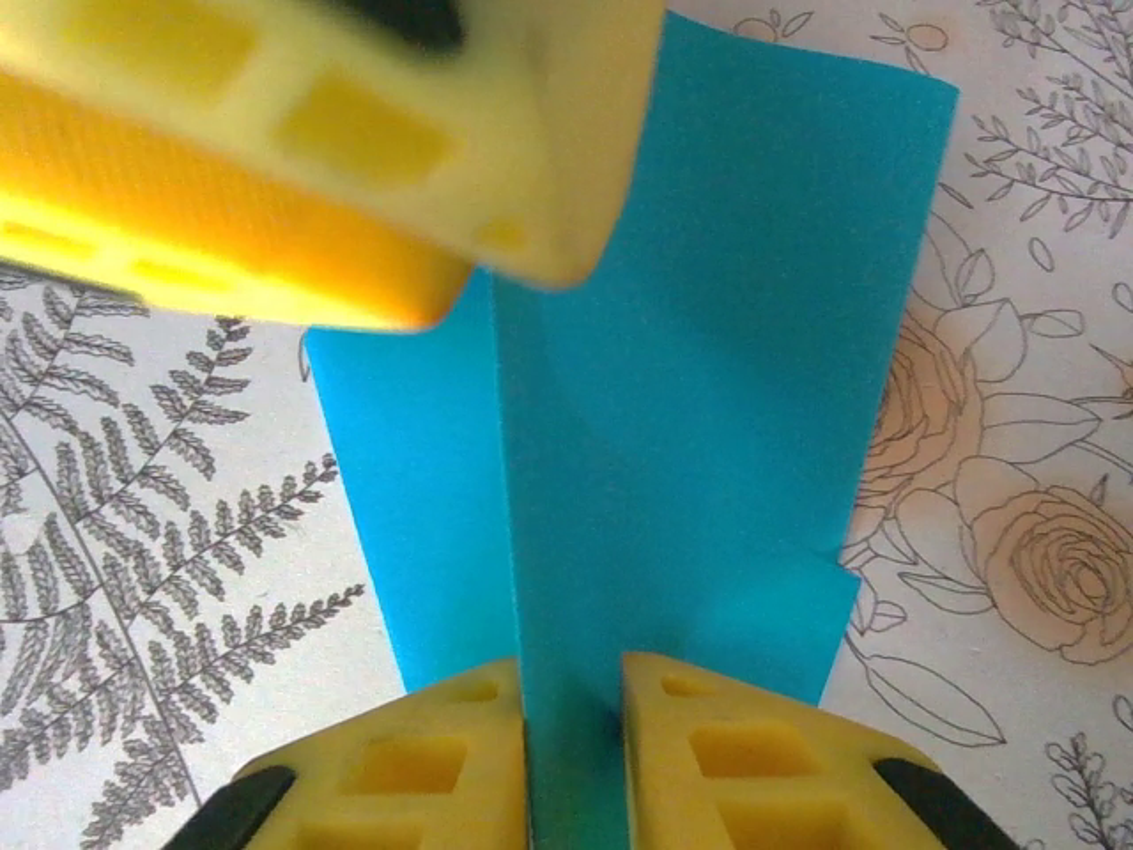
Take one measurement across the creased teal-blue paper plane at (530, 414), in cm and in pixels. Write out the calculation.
Actual span ≈ 9.3 cm
Endpoints: (314, 370), (855, 482)
Apparent span = √((855 - 314)² + (482 - 370)²) = 552 px
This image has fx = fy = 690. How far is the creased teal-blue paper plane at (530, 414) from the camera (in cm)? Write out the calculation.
Depth = focal length · actual span / apparent span = 690 · 9.3 / 552 = 11.6 cm
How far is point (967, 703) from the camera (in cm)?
9.9
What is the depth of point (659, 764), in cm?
6.3
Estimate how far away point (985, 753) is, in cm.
9.7
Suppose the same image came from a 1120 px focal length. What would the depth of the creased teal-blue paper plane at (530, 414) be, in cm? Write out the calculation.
Depth = focal length · actual span / apparent span = 1120 · 9.3 / 552 = 18.9 cm
